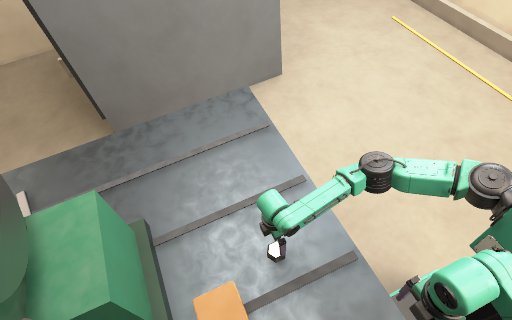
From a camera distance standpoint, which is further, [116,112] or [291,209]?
[116,112]

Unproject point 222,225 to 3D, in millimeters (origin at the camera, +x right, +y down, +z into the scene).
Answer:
(-122, 238, 1158)

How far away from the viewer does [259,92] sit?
2828 millimetres

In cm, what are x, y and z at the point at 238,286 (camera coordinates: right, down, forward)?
(-5.6, 40.7, 102.3)

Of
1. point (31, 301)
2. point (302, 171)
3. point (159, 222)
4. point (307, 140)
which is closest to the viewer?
point (31, 301)

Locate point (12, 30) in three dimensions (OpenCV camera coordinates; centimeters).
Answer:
(-252.0, -134.0, 329.5)

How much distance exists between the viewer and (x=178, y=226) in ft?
3.844

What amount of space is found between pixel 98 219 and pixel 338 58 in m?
2.729

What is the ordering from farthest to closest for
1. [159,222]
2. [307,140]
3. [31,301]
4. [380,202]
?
1. [307,140]
2. [380,202]
3. [159,222]
4. [31,301]

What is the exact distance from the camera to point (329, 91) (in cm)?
275.3

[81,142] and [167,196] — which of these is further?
[81,142]

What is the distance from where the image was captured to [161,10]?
210.7cm

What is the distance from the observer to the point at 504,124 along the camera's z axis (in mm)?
2366

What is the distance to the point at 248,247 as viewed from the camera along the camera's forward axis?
3.604 feet

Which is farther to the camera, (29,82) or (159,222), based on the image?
(29,82)

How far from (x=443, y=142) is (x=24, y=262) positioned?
250.3 centimetres

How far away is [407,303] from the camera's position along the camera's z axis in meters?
1.488

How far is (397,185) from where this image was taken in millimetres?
829

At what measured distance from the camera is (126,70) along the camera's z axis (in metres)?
2.306

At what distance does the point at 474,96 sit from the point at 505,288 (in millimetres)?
2622

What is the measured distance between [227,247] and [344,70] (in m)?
2.302

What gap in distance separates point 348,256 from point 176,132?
2.964 feet

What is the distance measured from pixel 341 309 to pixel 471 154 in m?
1.858
